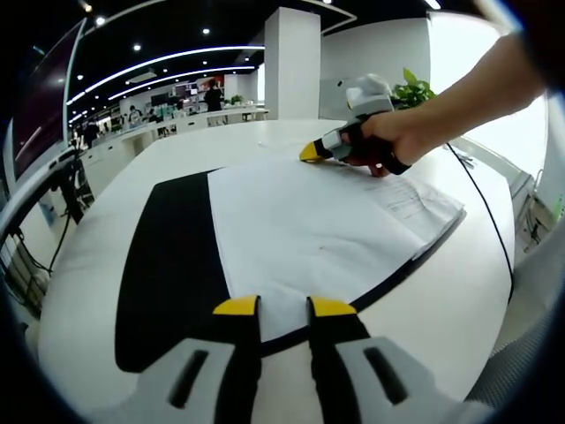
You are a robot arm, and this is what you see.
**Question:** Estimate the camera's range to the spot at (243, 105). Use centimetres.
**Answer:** approx. 451.3 cm

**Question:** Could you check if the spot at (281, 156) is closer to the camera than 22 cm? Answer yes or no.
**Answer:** no

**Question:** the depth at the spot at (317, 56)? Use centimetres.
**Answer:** approx. 214.8 cm

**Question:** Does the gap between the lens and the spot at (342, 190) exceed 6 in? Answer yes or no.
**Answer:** yes

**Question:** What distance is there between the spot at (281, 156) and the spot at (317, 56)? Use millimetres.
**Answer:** approx. 3014 mm

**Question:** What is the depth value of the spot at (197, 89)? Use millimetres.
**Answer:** approx. 3700 mm

